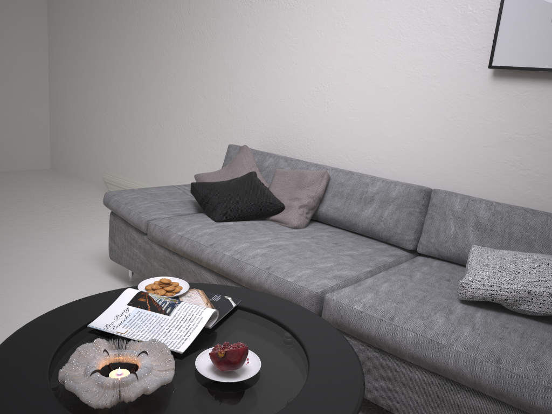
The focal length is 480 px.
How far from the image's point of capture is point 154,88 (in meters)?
4.14

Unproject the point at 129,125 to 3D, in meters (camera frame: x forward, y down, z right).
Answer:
(4.46, -0.77, -1.54)

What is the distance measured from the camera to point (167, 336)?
1313 mm

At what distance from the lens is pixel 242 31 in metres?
3.42

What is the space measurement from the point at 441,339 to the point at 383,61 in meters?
1.77

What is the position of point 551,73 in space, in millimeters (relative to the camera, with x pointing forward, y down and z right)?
(2222, -623, 1194)

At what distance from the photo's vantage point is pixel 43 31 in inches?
205

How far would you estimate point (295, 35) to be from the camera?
3.13 metres

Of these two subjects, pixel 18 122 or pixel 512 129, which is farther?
pixel 18 122

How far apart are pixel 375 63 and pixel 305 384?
2.10m

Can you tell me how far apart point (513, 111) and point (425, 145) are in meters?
0.48

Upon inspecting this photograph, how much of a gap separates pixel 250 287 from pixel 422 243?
89cm

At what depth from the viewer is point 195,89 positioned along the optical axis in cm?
381

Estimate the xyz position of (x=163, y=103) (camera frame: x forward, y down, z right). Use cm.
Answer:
(410, -89, -113)

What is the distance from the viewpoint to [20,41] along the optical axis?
5.06 meters

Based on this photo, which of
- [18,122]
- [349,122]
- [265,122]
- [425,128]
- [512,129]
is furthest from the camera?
[18,122]

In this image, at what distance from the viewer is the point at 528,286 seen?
1648mm

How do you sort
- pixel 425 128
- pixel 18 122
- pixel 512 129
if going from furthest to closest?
1. pixel 18 122
2. pixel 425 128
3. pixel 512 129

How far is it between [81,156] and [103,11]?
151 centimetres

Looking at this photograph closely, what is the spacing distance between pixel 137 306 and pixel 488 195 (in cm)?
184

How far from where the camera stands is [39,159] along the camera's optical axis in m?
5.48

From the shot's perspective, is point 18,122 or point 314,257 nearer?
point 314,257

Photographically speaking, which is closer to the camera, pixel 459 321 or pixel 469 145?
pixel 459 321
